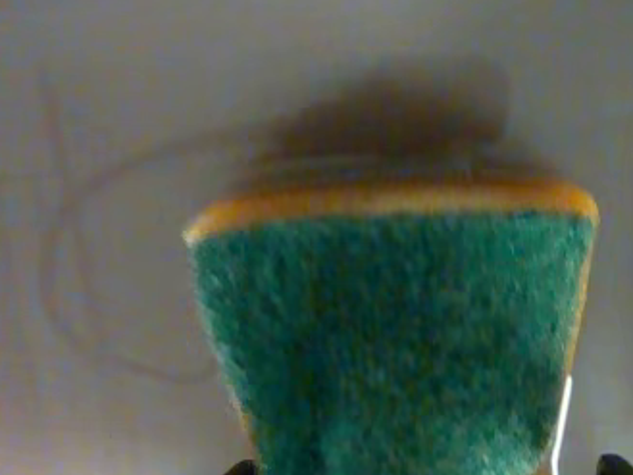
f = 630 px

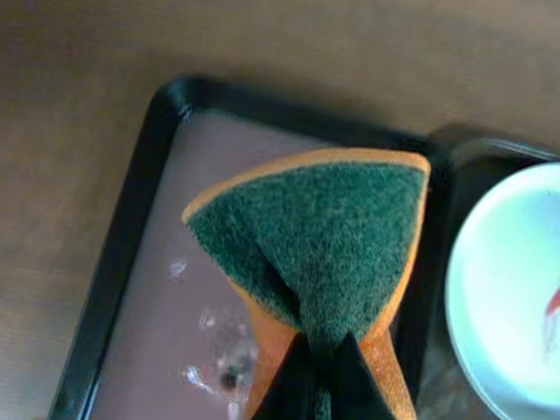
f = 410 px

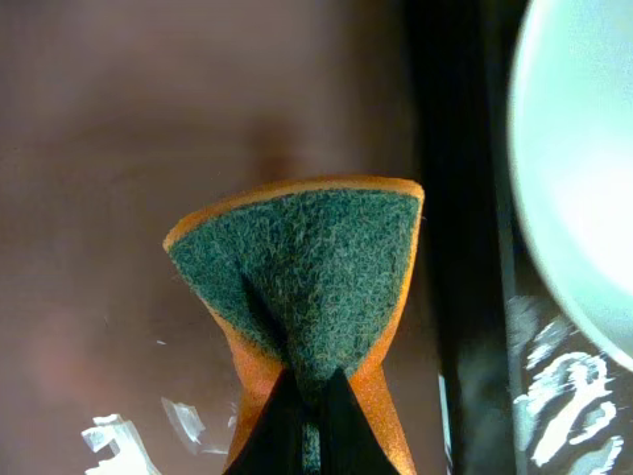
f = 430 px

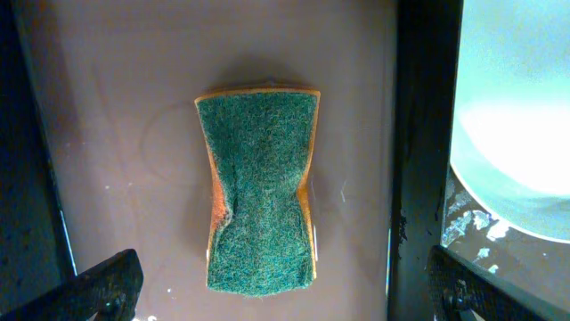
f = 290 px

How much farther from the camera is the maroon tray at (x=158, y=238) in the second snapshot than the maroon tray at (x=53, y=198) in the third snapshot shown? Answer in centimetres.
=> 13.3
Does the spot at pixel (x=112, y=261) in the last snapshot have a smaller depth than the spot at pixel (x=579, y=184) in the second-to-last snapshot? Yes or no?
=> Yes.
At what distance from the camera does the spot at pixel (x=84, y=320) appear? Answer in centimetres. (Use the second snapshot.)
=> 23.0
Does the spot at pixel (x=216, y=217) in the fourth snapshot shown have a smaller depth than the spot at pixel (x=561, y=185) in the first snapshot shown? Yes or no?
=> No.
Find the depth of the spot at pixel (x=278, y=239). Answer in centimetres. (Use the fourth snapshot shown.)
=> 13.1
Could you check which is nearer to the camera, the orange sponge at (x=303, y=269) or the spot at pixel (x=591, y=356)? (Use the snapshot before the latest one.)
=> orange sponge at (x=303, y=269)
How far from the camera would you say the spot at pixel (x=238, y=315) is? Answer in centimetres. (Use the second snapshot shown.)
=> 26.2
